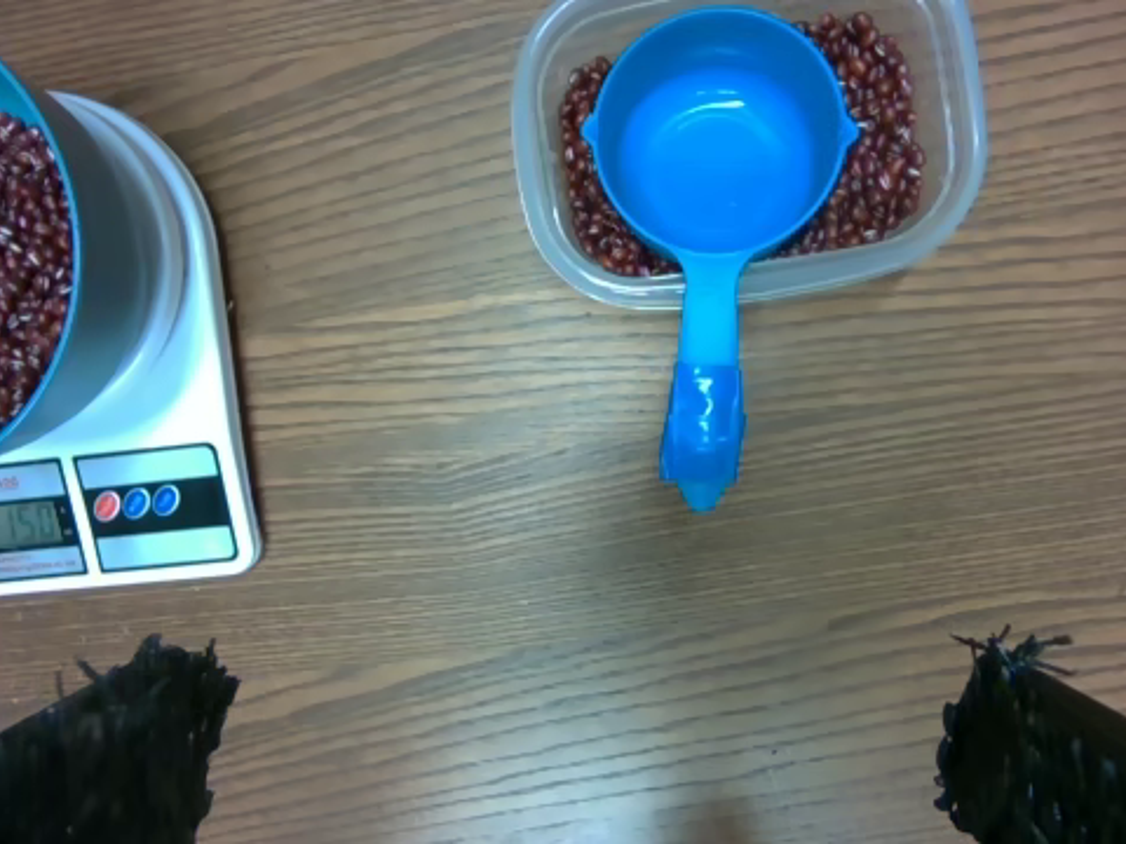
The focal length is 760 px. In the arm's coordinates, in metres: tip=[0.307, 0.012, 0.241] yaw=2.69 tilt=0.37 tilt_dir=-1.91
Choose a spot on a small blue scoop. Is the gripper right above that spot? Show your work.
Small blue scoop: pixel (721, 132)
Going straight down, the gripper lands at: (624, 464)
Gap right in the image: about 0.038 m
Gap up in the image: about 0.136 m
Image right, in the arm's axes = (cos(yaw), sin(yaw)) = (cos(2.69), sin(2.69)) = (-0.900, 0.436)
Image up, in the arm's axes = (-sin(yaw), cos(yaw)) = (-0.436, -0.900)
Move = gap right * image right + gap up * image up = 0.038 * (-0.900, 0.436) + 0.136 * (-0.436, -0.900) = (-0.093, -0.106) m
Goal = tip + move = (0.307, 0.012) + (-0.093, -0.106) = (0.214, -0.094) m
Distance to move = sqrt((-0.093)^2 + (-0.106)^2) = 0.141 m
Lined up (within 0.02 m)? 0.141 >= 0.02, so no
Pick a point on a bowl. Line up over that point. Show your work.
Bowl: pixel (944, 55)
Going straight down, the gripper lands at: (624, 464)
Gap right in the image: about 0.112 m
Gap up in the image: about 0.152 m
Image right, in the arm's axes = (cos(yaw), sin(yaw)) = (cos(2.69), sin(2.69)) = (-0.900, 0.436)
Image up, in the arm's axes = (-sin(yaw), cos(yaw)) = (-0.436, -0.900)
Move = gap right * image right + gap up * image up = 0.112 * (-0.900, 0.436) + 0.152 * (-0.436, -0.900) = (-0.167, -0.088) m
Goal = tip + move = (0.307, 0.012) + (-0.167, -0.088) = (0.140, -0.076) m
Distance to move = sqrt((-0.167)^2 + (-0.088)^2) = 0.189 m
Lined up before the move (within 0.02 m)? 0.189 >= 0.02, so no
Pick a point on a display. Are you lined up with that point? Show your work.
Display: pixel (10, 526)
Going straight down, the gripper lands at: (624, 464)
Gap right in the image: about -0.281 m
Gap up in the image: about -0.030 m
Image right, in the arm's axes = (cos(yaw), sin(yaw)) = (cos(2.69), sin(2.69)) = (-0.900, 0.436)
Image up, in the arm's axes = (-sin(yaw), cos(yaw)) = (-0.436, -0.900)
Move = gap right * image right + gap up * image up = -0.281 * (-0.900, 0.436) + (-0.030) * (-0.436, -0.900) = (0.266, -0.096) m
Goal = tip + move = (0.307, 0.012) + (0.266, -0.096) = (0.573, -0.084) m
Distance to move = sqrt(0.266^2 + (-0.096)^2) = 0.283 m
Lined up (within 0.02 m)? 0.283 >= 0.02, so no
